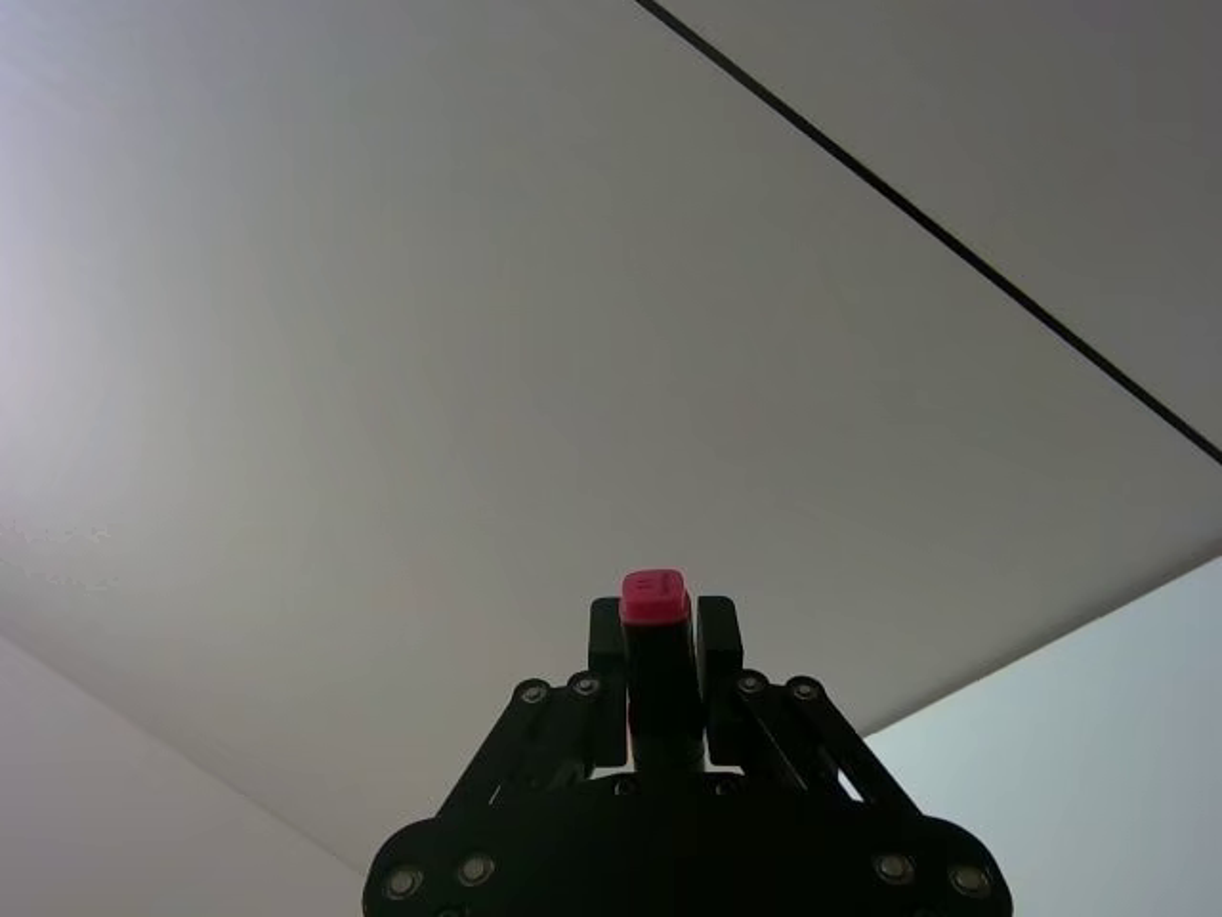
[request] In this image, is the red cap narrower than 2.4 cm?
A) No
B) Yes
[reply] B
